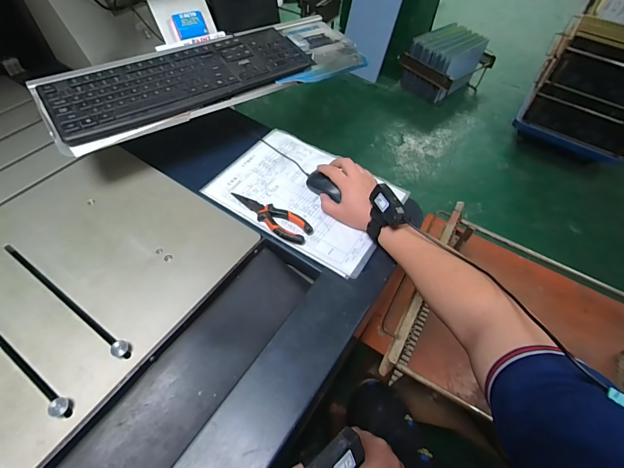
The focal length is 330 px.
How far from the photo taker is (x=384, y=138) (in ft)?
6.894

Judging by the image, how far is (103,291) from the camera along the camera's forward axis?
0.461 meters

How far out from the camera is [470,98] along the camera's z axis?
2.458 m

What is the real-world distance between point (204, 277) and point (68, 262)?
20.0 centimetres

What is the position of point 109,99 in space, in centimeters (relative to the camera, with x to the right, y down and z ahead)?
(-32.0, -21.2, 52.4)

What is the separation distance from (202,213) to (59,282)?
0.215m

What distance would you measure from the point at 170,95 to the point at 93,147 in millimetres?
146

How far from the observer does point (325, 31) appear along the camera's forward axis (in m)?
0.755

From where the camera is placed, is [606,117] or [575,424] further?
[606,117]

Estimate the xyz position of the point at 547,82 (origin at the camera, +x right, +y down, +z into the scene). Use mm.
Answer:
(1239, -797, 1747)

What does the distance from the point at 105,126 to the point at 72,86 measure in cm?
10.7

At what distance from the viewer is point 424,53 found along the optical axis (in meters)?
2.183

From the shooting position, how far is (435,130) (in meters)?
2.210

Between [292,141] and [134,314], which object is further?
[292,141]

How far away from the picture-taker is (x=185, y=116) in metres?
0.551

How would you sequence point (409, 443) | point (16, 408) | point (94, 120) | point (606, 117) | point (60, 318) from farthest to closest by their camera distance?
point (606, 117)
point (409, 443)
point (94, 120)
point (60, 318)
point (16, 408)

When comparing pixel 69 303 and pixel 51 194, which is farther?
pixel 51 194

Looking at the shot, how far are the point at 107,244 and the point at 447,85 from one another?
7.534 ft

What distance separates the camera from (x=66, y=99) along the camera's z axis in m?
0.512

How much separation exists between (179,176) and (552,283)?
0.953 metres

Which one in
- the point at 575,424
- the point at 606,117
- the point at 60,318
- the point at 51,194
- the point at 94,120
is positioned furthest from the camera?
the point at 606,117

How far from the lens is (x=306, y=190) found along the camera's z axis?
1.983 ft

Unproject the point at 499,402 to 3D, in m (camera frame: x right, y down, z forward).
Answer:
(0.168, 0.151, 0.297)
